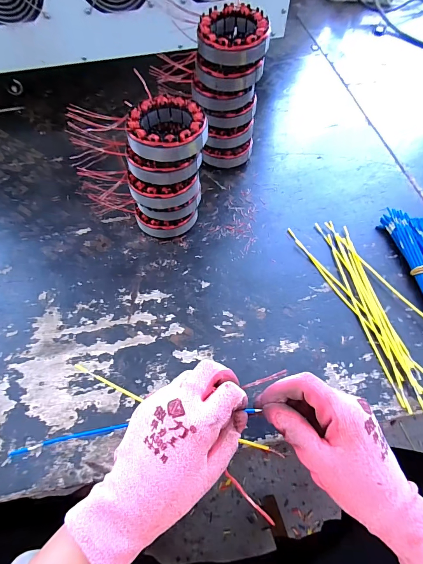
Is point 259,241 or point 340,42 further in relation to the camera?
point 340,42

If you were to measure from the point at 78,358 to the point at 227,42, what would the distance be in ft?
1.316

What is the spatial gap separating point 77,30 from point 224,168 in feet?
1.134

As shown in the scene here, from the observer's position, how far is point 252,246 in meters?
0.438

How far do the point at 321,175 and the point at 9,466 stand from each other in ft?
1.809

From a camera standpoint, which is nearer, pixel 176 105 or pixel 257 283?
pixel 176 105

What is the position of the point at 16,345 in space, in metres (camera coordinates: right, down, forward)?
(-0.229, 0.074, 0.366)

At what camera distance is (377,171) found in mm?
504

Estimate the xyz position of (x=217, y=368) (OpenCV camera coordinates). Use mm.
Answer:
(5, 73, 263)

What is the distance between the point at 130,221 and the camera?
0.464 m

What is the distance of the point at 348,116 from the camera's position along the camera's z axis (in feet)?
1.864

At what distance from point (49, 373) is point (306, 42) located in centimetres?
83.7

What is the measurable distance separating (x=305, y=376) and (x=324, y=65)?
68.8cm

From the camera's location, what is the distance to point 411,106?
59.6 centimetres

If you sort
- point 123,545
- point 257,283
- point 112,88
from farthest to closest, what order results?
point 112,88, point 257,283, point 123,545

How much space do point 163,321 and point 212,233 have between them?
0.493 ft

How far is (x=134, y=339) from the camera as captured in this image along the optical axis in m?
0.370

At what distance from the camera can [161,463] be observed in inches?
8.49

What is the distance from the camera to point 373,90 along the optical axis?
2.042 feet

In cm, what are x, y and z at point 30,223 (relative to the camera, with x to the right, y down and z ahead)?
(-26.8, -8.7, 46.2)

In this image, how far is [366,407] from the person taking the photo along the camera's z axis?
24.8cm

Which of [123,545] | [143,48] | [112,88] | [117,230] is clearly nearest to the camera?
[123,545]

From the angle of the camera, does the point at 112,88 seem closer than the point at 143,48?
No
